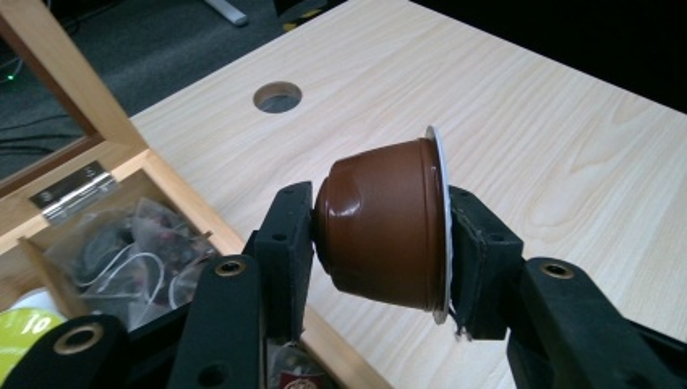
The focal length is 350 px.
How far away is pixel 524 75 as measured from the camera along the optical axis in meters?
0.38

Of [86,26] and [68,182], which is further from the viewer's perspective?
[86,26]

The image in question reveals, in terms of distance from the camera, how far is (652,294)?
0.24m

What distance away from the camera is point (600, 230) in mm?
265

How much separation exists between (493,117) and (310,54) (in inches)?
8.39

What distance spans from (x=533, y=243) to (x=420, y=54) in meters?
0.25

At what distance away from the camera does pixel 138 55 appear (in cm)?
152.6

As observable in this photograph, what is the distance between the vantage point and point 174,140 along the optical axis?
32.8 centimetres

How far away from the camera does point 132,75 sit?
1.45 metres

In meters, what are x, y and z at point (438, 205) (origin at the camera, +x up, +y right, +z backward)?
(-0.002, 0.022, -0.083)

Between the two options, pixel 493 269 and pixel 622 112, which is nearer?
pixel 493 269

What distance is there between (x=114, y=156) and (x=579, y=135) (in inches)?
14.76

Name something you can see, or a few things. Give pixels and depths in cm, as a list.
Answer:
- brown pod [381,227]: 8.4 cm

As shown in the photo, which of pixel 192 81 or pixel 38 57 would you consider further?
pixel 192 81

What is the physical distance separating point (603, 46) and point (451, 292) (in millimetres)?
519

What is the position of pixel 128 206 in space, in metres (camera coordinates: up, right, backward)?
(-0.007, -0.131, -0.213)

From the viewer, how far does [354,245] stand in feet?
0.28

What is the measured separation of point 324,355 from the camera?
14.8cm
